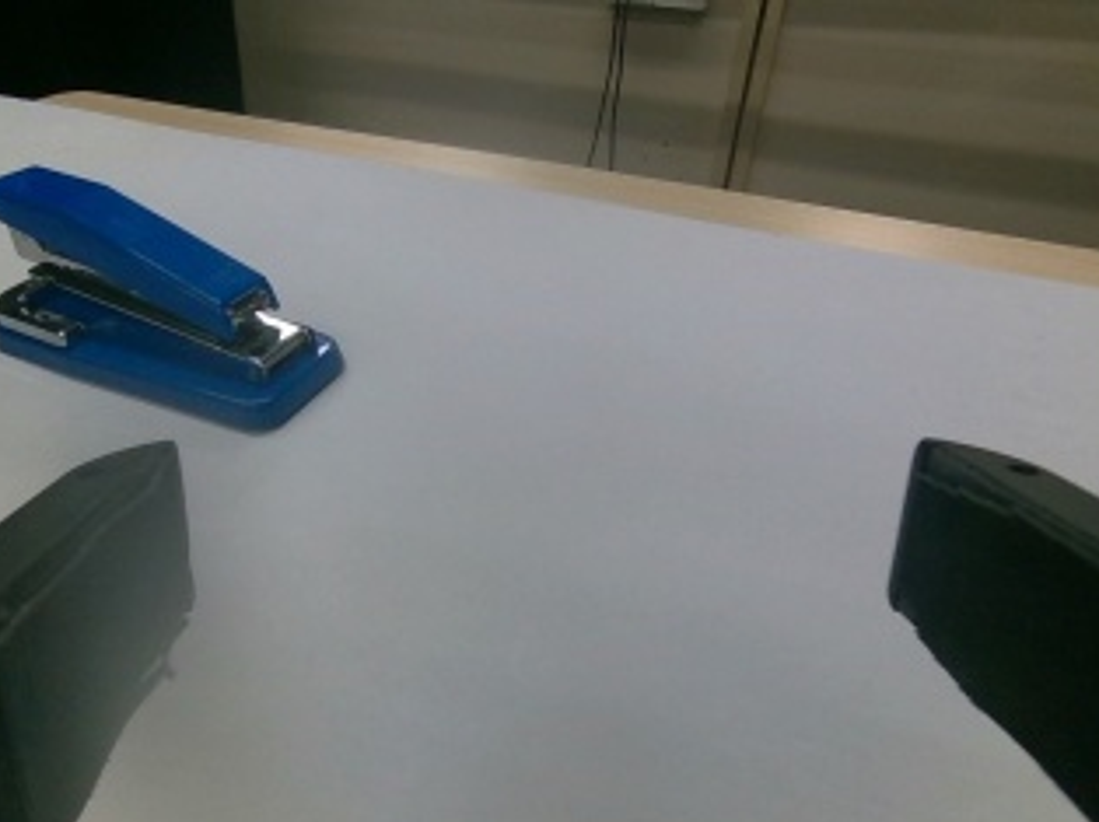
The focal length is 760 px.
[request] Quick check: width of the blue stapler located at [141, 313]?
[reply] Around 56 millimetres.
